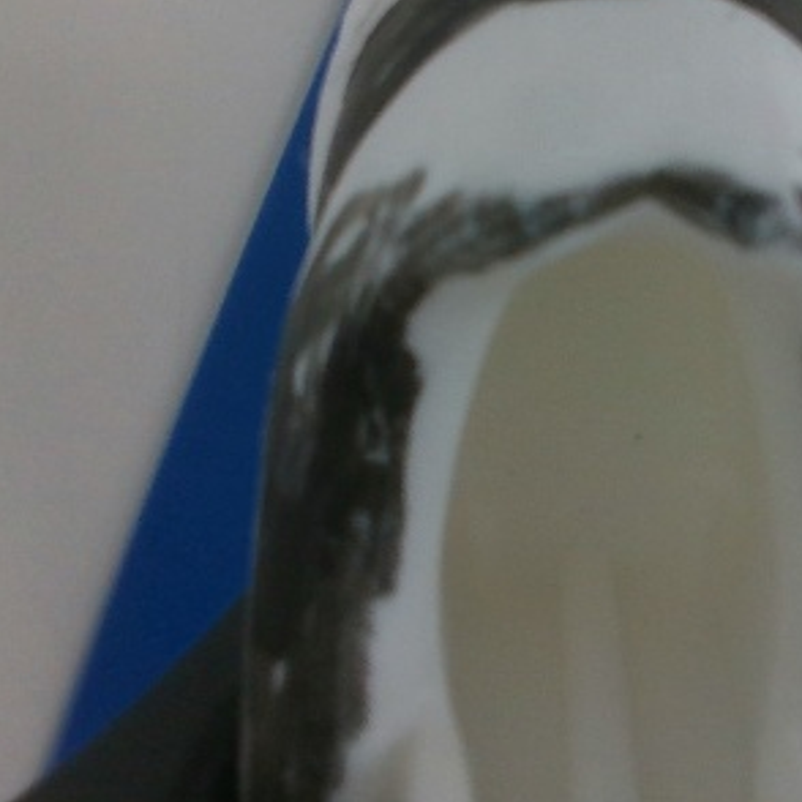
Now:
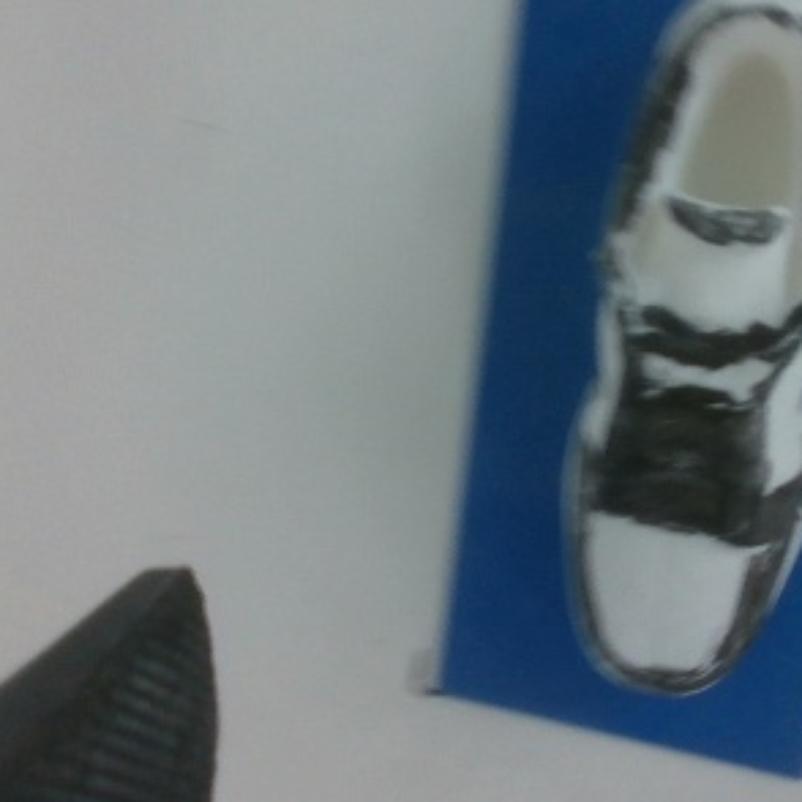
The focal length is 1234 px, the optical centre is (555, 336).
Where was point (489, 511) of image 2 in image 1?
[157, 600]
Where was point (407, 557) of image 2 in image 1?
[2, 624]
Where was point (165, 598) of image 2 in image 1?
on the gripper
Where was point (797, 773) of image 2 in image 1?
out of view
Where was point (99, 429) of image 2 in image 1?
out of view
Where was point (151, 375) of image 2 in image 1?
out of view
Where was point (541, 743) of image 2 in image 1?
out of view
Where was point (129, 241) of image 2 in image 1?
out of view
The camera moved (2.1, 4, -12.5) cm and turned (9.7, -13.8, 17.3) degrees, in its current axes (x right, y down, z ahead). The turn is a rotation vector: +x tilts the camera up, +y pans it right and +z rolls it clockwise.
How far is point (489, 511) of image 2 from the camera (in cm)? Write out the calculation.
Same point in image 1: (157, 600)
Lens distortion: small
Without the rotation = (157, 600) rotated by (-9.7, 13.8, -17.3) degrees = (578, 877)
Disparity in y = 877 - 511 = 366 px
Pixels from centre = 877 - 336 = 541 px
Depth = (focal length * move down - pixels from centre * move ahead) / disparity = (1234 * 4 - 541 * (-12.5)) / 366 = (4936 - (-6762.5)) / 366 = 11698.5 / 366 = 32.0 cm
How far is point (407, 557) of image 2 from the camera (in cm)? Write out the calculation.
Same point in image 1: (2, 624)
Lens distortion: small
Without the rotation = (2, 624) rotated by (-9.7, 13.8, -17.3) degrees = (441, 936)
Disparity in y = 936 - 557 = 379 px
Pixels from centre = 936 - 336 = 600 px
Depth = (focal length * move down - pixels from centre * move ahead) / disparity = (1234 * 4 - 600 * (-12.5)) / 379 = (4936 - (-7500)) / 379 = 12436 / 379 = 32.8 cm
